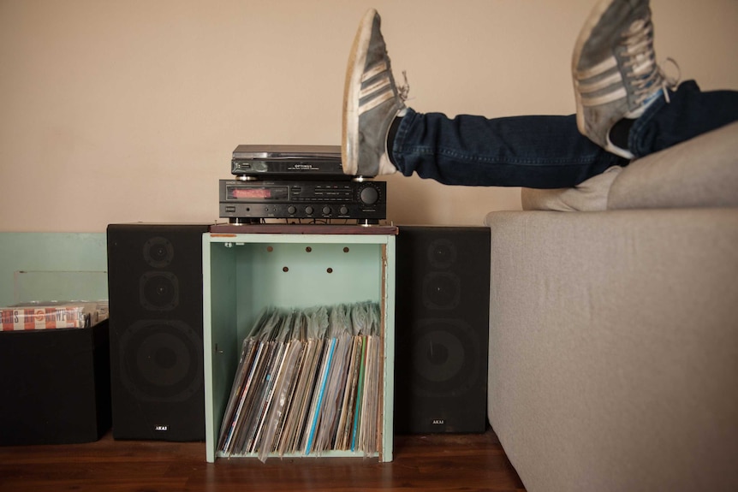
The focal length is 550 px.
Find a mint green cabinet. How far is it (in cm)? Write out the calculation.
Position in the image: (290, 286)
Endpoints: (203, 335), (393, 263)
Apparent span = sqrt((393 - 203)**2 + (335 - 263)**2) = 203 px
True span ~ 55.7 cm
Depth = focal length * true span / apparent span = 550 * 55.7 / 203 = 150.9 cm
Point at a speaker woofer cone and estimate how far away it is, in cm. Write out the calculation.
Position in the image: (442, 358)
Endpoints: (413, 393), (468, 325)
Apparent span = sqrt((468 - 413)**2 + (393 - 325)**2) = 87 px
True span ~ 20.5 cm
Depth = focal length * true span / apparent span = 550 * 20.5 / 87 = 129.6 cm
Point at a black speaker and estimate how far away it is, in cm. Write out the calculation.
Position in the image: (157, 331)
Endpoints: (153, 225), (158, 439)
Apparent span = sqrt((158 - 153)**2 + (439 - 225)**2) = 214 px
True span ~ 48.7 cm
Depth = focal length * true span / apparent span = 550 * 48.7 / 214 = 125.2 cm
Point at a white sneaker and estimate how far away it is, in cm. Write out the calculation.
Position in the image: (368, 103)
Endpoints: (366, 174), (371, 10)
Apparent span = sqrt((371 - 366)**2 + (174 - 10)**2) = 164 px
True span ~ 28.4 cm
Depth = focal length * true span / apparent span = 550 * 28.4 / 164 = 95.2 cm
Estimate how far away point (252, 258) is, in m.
1.533
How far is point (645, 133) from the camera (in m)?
0.845
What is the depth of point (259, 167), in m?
1.216
